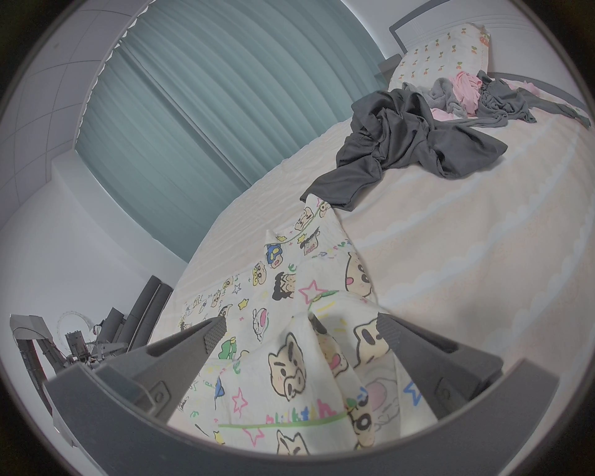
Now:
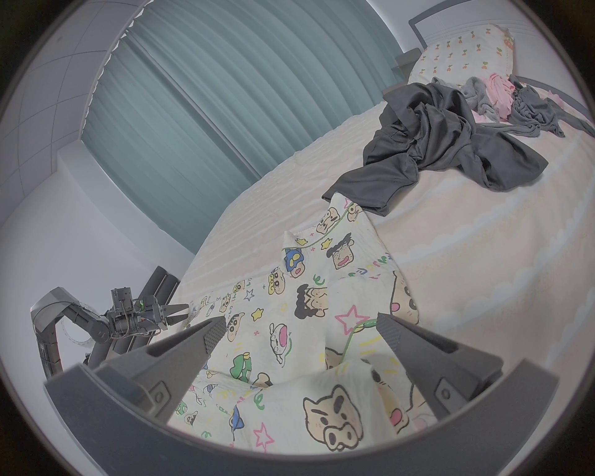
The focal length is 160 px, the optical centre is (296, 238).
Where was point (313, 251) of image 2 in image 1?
[290, 245]
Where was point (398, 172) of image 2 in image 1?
[364, 172]
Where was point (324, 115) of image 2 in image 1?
[310, 123]
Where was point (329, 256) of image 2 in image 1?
[302, 247]
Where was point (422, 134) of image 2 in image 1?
[384, 137]
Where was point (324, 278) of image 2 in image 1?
[296, 265]
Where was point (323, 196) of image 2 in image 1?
[301, 198]
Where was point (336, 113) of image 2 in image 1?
[322, 121]
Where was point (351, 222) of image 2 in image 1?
[322, 217]
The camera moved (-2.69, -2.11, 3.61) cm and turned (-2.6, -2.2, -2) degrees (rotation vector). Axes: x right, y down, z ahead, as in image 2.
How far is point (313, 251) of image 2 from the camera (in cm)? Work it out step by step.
In image 1: (290, 245)
Lens distortion: small
Without the rotation = (290, 245) rotated by (2.6, 2.2, 2) degrees = (296, 238)
Disparity in x = 296 − 313 = -17 px
Pixels from centre = 296 − 296 = 0 px
Depth = (focal length × move right − pixels from centre × move ahead) ÷ disparity = (160 × (-2.69) − 0 × 3.61) ÷ (-17) = (-430.4 − 0) ÷ (-17) = -430.4 ÷ (-17) = 25.3 cm
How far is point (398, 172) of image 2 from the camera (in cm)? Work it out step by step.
In image 1: (364, 172)
Lens distortion: too large to triangulate
Estimated depth ≈ 22.1 cm
